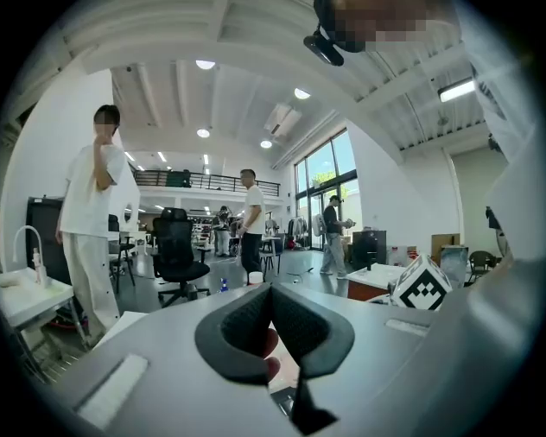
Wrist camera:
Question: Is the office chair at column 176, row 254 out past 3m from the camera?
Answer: no

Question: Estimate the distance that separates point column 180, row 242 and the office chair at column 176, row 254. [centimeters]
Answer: 15.5

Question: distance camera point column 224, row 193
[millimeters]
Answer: 5877

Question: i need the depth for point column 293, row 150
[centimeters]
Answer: 561.0

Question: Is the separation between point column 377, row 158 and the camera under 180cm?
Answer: no

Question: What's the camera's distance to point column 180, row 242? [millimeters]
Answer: 1404

